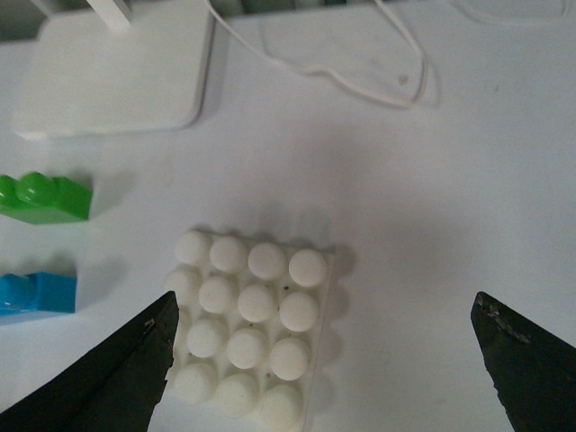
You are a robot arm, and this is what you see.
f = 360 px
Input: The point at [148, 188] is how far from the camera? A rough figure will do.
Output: 0.33 m.
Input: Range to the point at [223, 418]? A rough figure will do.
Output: 0.26 m.
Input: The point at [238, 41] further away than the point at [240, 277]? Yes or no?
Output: Yes.
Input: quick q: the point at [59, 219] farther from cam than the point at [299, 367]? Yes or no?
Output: Yes.
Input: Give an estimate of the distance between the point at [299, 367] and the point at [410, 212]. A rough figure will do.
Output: 0.14 m.
